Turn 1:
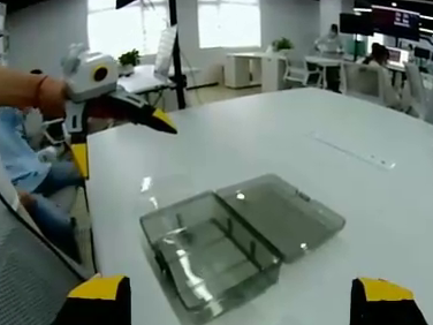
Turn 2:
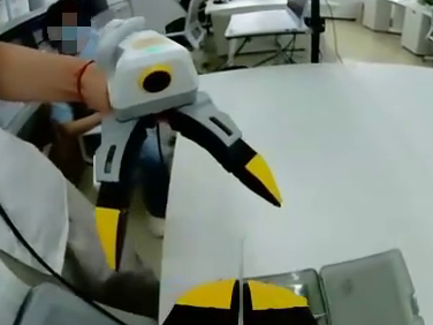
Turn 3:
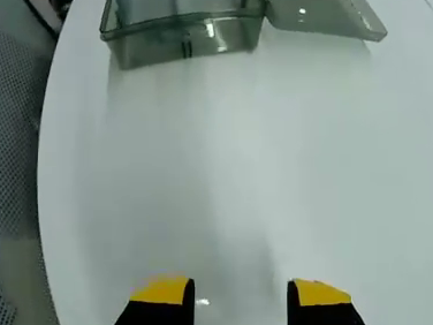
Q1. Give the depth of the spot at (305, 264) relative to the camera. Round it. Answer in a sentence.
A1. I'd say 14 cm.

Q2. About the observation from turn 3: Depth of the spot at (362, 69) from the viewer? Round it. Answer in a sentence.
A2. The spot at (362, 69) sits about 18 cm away.

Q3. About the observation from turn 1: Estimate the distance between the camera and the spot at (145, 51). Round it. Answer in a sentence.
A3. The camera is 453 cm from the spot at (145, 51).

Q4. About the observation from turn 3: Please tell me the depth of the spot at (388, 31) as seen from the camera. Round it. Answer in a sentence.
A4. The spot at (388, 31) sits about 20 cm away.

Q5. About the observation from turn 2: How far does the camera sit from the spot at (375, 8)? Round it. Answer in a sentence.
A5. It's about 298 cm away.

